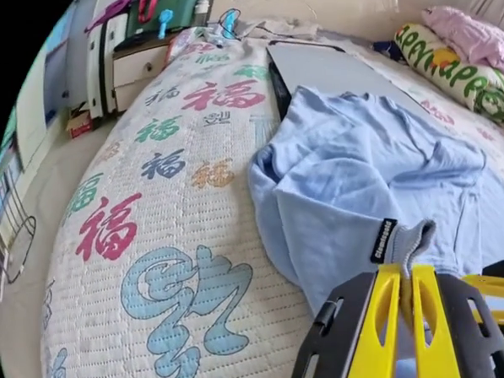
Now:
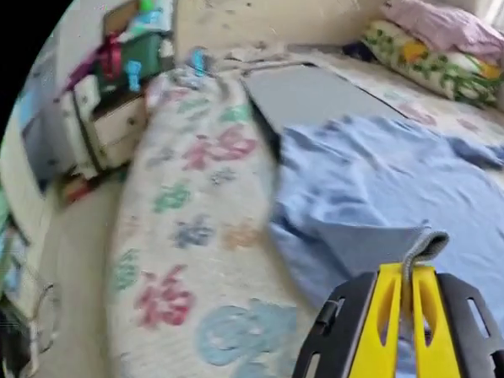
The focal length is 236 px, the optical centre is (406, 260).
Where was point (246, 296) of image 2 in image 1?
[195, 241]
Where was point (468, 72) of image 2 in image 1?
[493, 87]
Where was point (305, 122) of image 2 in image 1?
[321, 89]
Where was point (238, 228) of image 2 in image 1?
[214, 166]
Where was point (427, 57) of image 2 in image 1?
[456, 66]
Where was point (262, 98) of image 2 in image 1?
[282, 62]
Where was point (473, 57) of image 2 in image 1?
[501, 74]
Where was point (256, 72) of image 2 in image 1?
[283, 43]
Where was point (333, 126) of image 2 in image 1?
[349, 97]
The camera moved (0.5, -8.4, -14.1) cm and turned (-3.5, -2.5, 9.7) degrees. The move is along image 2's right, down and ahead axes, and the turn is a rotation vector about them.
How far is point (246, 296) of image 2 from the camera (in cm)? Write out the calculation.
In image 1: (195, 241)
Lens distortion: too large to triangulate
Depth ≈ 51.6 cm
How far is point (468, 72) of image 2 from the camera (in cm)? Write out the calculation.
In image 1: (493, 87)
Lens distortion: too large to triangulate
Depth ≈ 192.2 cm
